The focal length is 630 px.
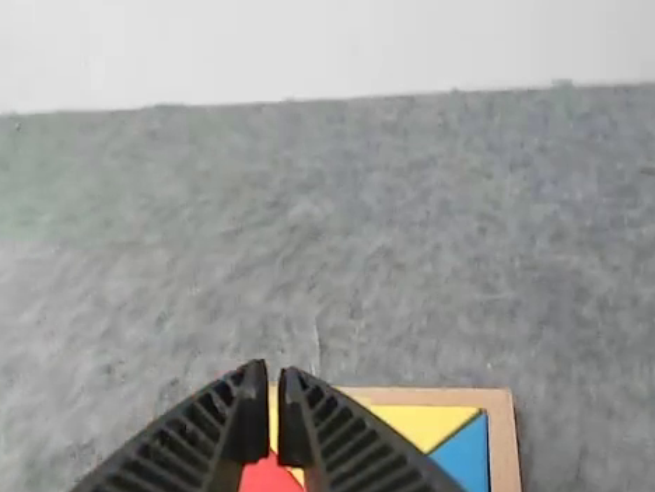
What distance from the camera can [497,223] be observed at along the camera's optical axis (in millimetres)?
328

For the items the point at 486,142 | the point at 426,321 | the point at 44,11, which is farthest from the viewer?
the point at 44,11

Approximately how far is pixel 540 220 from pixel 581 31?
192mm

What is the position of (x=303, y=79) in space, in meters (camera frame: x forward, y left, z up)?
(0.515, 0.020, 0.135)

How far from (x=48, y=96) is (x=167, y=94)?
125mm

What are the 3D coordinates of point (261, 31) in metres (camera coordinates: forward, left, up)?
(0.497, 0.052, 0.167)

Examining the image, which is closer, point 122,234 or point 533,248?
point 533,248

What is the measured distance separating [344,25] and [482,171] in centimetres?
18.6

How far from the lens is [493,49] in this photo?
1.528ft

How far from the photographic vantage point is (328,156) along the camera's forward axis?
0.405 meters

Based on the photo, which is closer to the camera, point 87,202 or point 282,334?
point 282,334

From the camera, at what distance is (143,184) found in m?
0.428

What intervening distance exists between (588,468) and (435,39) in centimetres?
33.4

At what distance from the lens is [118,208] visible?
415mm

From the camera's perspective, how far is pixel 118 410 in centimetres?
29.4

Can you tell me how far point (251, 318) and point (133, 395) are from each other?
0.219 ft

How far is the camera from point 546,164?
1.152ft

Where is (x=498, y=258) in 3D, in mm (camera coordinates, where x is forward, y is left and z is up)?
(311, -82, -6)

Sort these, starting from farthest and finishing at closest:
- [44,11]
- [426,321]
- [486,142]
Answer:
1. [44,11]
2. [486,142]
3. [426,321]

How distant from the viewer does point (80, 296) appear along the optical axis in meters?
0.359

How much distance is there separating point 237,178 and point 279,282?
10.4 centimetres

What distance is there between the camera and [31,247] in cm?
40.5
